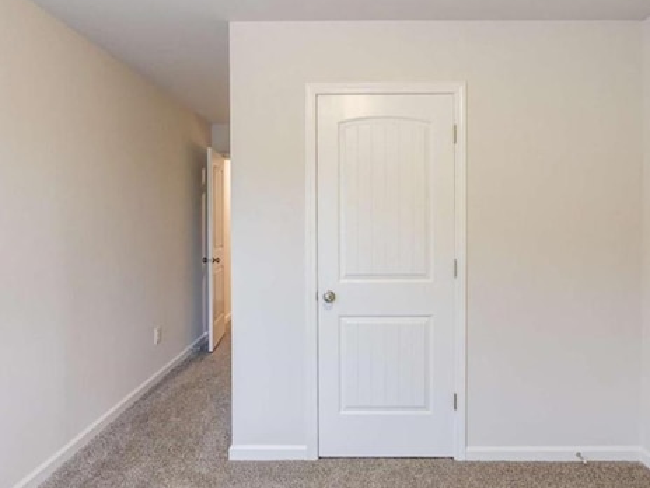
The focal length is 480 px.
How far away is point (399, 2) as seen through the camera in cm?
221

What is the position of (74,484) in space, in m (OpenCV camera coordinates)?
(-1.19, 1.15, 2.43)

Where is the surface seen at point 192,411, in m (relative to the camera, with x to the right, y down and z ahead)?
(-0.86, 1.08, 3.24)

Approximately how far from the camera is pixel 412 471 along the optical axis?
2.45 m

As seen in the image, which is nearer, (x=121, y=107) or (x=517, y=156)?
(x=517, y=156)

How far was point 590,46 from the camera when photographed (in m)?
2.40

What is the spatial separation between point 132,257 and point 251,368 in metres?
1.39

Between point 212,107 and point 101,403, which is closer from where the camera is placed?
point 101,403

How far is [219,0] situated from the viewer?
2.23m

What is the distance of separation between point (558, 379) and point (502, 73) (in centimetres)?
162

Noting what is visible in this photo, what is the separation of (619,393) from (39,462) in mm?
2917

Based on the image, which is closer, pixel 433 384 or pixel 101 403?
pixel 433 384

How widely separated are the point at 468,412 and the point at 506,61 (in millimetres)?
1845

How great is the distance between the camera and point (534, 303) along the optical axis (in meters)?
2.49

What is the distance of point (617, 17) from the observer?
7.68 feet

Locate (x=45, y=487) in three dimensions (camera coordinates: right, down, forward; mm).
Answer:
(-1316, 1145, 2404)

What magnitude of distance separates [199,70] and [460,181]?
6.43ft

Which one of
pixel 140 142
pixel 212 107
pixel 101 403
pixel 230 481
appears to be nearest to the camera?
pixel 230 481

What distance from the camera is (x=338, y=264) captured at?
8.39ft

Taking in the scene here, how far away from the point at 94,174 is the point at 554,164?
2.60 m

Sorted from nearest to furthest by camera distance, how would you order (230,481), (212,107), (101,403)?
(230,481) → (101,403) → (212,107)

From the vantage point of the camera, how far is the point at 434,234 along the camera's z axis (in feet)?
8.23

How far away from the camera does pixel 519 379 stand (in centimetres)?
252
